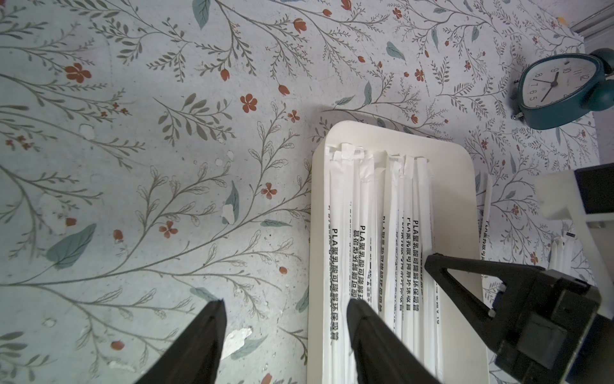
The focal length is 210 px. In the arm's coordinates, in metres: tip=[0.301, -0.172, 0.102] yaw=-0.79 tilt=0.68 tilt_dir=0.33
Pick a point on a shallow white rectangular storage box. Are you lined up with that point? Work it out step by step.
Shallow white rectangular storage box: pixel (451, 165)
Going straight down, the gripper lands at: (257, 267)
Gap right in the image ≈ 0.219 m
Gap up in the image ≈ 0.096 m
Image right, in the arm's axes = (cos(yaw), sin(yaw)) = (cos(-0.79), sin(-0.79)) = (0.704, -0.710)
Image up, in the arm's axes = (-sin(yaw), cos(yaw)) = (0.710, 0.704)
Move = gap right × image right + gap up × image up = 0.219 × (0.704, -0.710) + 0.096 × (0.710, 0.704) = (0.222, -0.088) m
Goal = tip + move = (0.301, -0.172) + (0.222, -0.088) = (0.523, -0.260) m
Length of the move = √(0.222² + (-0.088)²) = 0.239 m
Lined up (within 0.02 m)? 0.239 ≥ 0.02, so no
